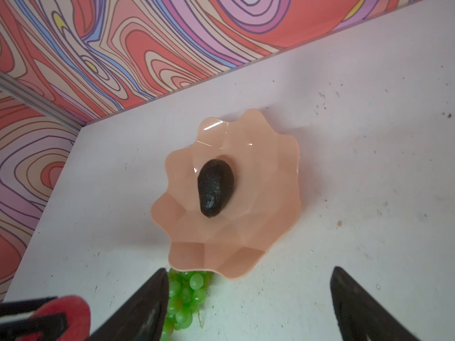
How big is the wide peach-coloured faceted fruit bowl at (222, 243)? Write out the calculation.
Real span ≈ 23.7 cm
Opposite edges: (169, 254), (285, 135)
Apparent span = sqrt((285 - 169)^2 + (254 - 135)^2) = 166 px
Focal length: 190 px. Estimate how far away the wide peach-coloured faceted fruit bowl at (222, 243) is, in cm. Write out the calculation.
Distance = focal length * real span / apparent span = 190 * 23.7 / 166 = 27.1 cm
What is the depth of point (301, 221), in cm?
28.9
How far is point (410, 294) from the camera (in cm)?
21.5
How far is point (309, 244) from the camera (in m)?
0.272
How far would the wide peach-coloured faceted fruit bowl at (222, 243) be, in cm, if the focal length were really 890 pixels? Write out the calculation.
Distance = focal length * real span / apparent span = 890 * 23.7 / 166 = 127.1 cm
